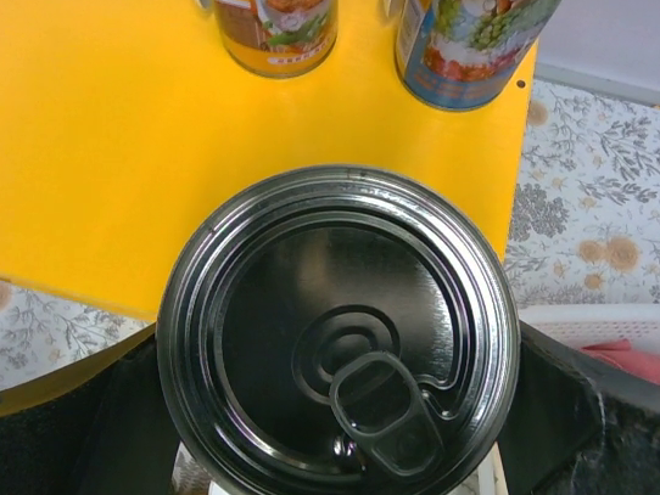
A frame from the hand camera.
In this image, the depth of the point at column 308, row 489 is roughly 10.5 cm.
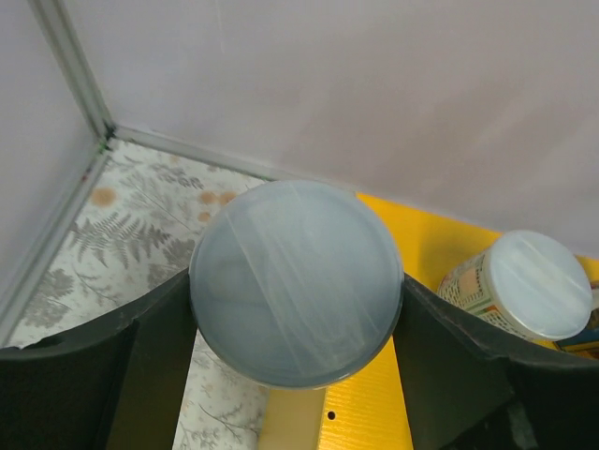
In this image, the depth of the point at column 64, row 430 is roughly 6.6 cm.
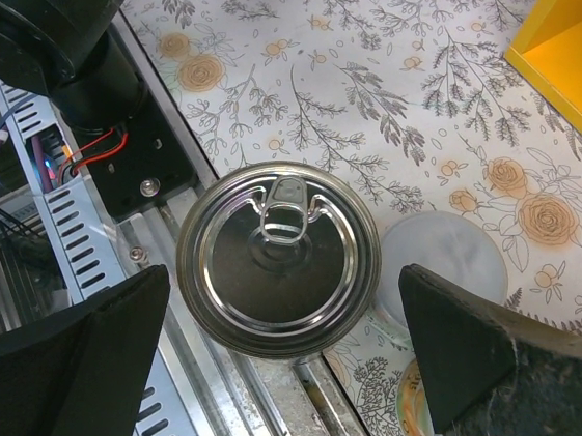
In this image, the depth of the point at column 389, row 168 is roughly 30.2 cm.
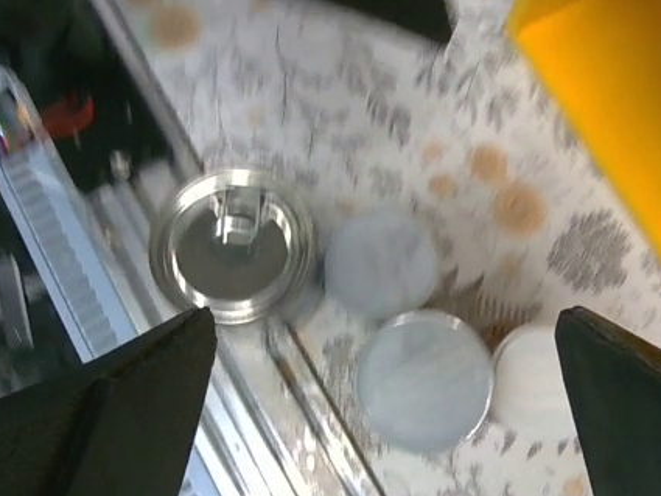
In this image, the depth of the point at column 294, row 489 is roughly 39.9 cm.
